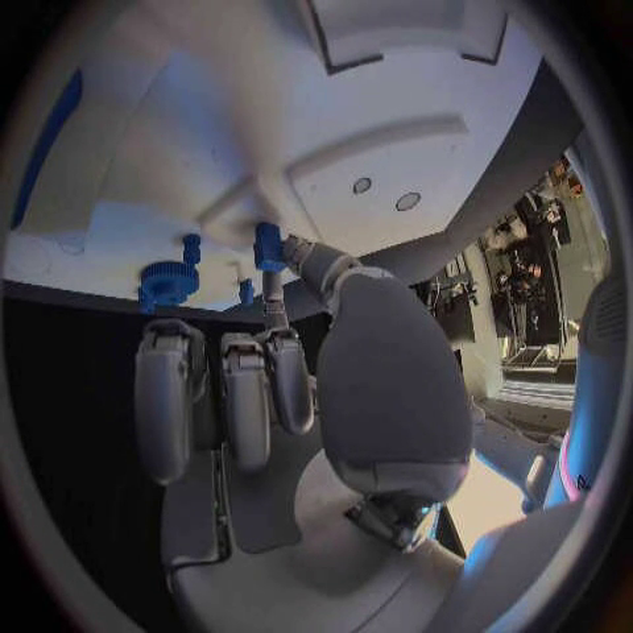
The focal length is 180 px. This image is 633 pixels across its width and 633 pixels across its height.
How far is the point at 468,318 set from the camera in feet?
3.40

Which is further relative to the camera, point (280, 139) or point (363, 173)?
point (363, 173)

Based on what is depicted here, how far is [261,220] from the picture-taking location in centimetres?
11.9

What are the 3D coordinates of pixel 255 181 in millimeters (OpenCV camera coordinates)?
(-33, -63, 89)

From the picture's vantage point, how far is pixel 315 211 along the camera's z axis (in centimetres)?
11.8

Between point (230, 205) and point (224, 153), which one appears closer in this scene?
point (224, 153)

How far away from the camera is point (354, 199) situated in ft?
0.37

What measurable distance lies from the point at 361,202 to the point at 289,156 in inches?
2.41

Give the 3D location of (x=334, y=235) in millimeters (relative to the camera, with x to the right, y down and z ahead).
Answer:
(21, -61, 158)

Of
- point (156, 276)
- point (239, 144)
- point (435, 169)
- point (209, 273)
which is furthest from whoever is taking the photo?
point (209, 273)

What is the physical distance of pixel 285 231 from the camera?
0.452 ft

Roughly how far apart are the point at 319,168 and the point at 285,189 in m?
0.03

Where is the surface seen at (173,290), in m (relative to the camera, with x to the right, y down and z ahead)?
(-0.136, -0.020, 0.143)

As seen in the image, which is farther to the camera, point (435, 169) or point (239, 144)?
point (435, 169)

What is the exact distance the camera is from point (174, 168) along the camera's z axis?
61 millimetres

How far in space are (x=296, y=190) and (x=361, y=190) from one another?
45 mm

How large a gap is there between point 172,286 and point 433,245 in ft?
1.22

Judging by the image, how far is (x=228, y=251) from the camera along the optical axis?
0.492 feet

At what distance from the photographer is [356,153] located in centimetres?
7.9

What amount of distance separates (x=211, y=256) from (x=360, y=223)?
14.0 cm

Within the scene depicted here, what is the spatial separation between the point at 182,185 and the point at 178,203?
1.4 centimetres

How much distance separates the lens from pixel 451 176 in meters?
0.10

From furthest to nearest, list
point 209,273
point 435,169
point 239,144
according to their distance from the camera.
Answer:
point 209,273 → point 435,169 → point 239,144
